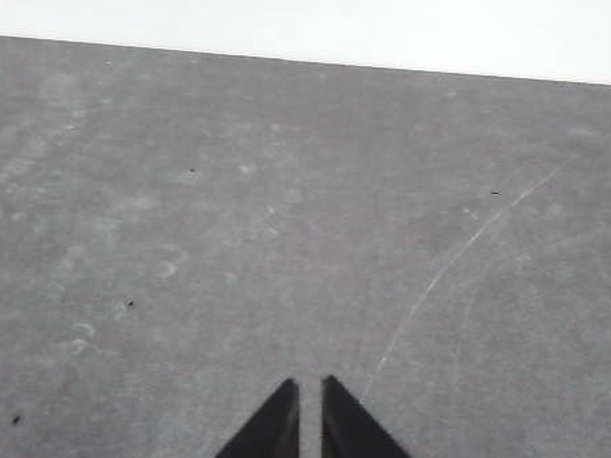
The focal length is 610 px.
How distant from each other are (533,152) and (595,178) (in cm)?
5.5

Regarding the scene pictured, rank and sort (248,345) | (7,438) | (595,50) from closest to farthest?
(7,438) < (248,345) < (595,50)

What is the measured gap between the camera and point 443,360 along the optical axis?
0.298 metres

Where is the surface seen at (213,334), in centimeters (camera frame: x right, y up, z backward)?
(-4.6, -5.3, -30.2)

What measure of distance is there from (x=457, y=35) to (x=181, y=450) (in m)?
0.555

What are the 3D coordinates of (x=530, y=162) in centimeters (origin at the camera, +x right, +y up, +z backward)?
(18.6, 5.5, -50.4)

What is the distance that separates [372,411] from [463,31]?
1.664 feet

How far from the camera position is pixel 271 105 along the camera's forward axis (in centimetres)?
56.8

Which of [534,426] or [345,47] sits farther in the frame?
[345,47]

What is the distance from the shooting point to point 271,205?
1.363ft

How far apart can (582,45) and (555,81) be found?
45 millimetres

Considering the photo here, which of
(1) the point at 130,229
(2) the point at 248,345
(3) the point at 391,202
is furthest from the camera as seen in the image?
(3) the point at 391,202

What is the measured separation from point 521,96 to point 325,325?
1.426 feet

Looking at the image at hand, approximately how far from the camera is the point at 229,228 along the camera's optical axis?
0.387 m

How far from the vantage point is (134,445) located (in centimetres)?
24.4

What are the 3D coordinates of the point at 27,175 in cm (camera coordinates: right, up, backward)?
(-19.2, 3.7, -42.4)

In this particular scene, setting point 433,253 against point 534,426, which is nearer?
point 534,426

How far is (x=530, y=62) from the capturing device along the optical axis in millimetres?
673

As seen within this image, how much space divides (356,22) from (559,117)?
230mm

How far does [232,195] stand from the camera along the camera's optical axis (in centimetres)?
42.3

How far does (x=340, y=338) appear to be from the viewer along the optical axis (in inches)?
12.06

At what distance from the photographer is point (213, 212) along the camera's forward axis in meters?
0.403

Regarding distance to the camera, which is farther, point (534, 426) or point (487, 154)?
point (487, 154)
